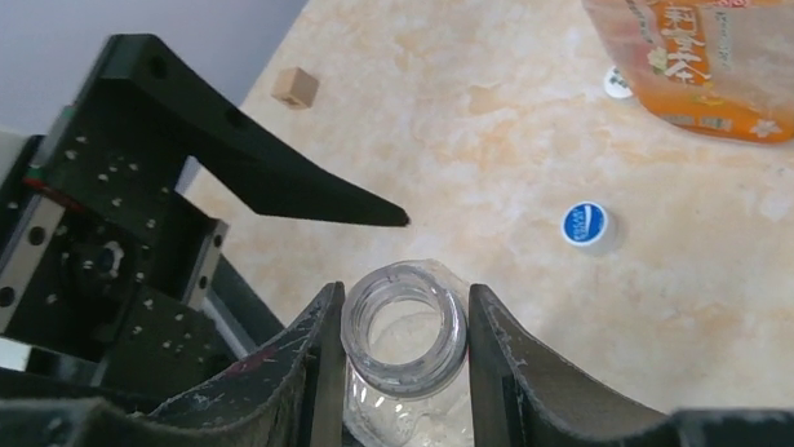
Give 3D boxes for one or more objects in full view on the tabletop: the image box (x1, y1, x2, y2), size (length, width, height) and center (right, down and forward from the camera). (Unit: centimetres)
white round cap: [560, 202, 617, 253], [3.0, 2.7, 1.6], [11.7, 0.4, 33.0] cm

